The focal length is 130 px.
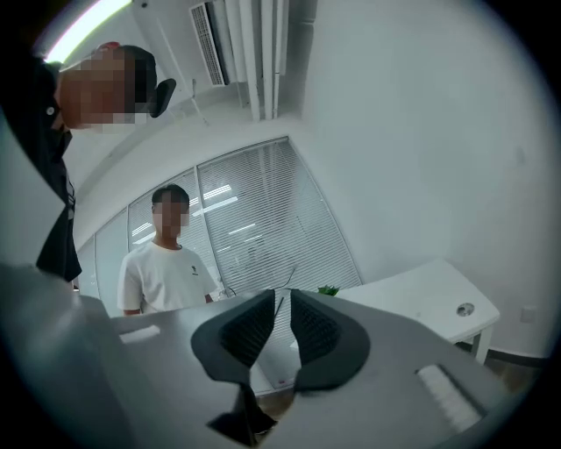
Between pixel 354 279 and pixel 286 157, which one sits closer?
pixel 354 279

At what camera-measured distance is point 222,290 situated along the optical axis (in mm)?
922

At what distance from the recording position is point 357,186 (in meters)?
0.940

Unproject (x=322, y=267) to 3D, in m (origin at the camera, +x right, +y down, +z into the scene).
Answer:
(0.323, 0.353, 0.974)

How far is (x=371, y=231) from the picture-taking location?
93.5 cm

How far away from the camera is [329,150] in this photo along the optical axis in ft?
3.583

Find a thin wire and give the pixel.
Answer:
(281, 302)

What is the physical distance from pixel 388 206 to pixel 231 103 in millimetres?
2059

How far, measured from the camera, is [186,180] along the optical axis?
1.134m

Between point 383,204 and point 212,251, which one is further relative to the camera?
point 212,251

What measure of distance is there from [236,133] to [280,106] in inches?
26.62

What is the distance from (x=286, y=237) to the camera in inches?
40.55

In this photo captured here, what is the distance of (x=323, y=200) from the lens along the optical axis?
108.0 centimetres

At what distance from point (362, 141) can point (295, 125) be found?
0.814 m

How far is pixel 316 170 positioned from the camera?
1.118 metres

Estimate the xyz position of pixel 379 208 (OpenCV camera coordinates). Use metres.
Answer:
(0.705, -0.102, 0.816)

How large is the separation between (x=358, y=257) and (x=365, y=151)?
2.593 feet

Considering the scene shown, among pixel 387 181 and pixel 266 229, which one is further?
pixel 266 229
